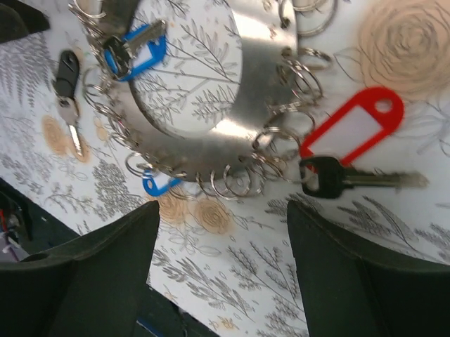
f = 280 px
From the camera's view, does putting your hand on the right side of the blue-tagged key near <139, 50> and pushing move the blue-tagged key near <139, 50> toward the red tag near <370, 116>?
no

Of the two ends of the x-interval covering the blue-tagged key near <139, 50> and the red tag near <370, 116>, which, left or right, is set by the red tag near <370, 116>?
right

